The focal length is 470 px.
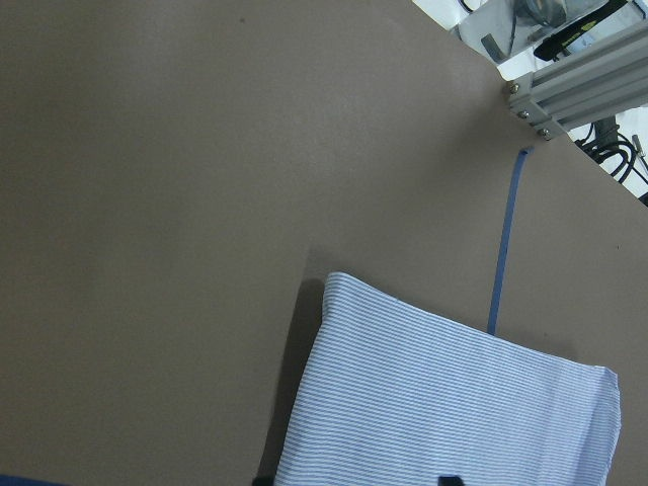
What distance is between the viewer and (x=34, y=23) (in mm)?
238

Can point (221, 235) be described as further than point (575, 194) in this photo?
No

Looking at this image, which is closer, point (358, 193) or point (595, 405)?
point (358, 193)

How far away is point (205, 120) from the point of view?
0.923 feet

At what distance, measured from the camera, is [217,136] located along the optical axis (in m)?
0.284

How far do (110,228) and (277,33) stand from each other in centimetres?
17.3

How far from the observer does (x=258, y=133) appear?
0.984 feet

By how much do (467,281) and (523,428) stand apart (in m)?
0.133

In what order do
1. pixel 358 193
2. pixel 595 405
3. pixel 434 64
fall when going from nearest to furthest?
pixel 358 193 → pixel 434 64 → pixel 595 405

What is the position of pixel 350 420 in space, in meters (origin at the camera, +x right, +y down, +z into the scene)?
(0.017, 0.112, 0.300)

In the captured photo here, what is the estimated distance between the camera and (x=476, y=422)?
0.364 meters

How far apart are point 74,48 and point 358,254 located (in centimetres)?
20.8

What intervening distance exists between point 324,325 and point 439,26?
28.7cm

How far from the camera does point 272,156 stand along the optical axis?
30.3cm

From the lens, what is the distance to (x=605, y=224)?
1.705 feet

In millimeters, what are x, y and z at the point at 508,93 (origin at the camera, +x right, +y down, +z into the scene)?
(173, -143, 443)

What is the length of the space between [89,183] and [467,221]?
285mm

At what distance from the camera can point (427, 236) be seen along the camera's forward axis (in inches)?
14.49

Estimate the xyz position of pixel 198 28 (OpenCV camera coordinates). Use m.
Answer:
(-0.077, -0.133, 0.288)

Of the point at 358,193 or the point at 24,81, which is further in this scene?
the point at 358,193

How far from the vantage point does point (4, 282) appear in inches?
8.51

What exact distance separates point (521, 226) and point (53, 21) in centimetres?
38.8

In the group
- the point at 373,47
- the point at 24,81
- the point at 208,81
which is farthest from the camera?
the point at 373,47
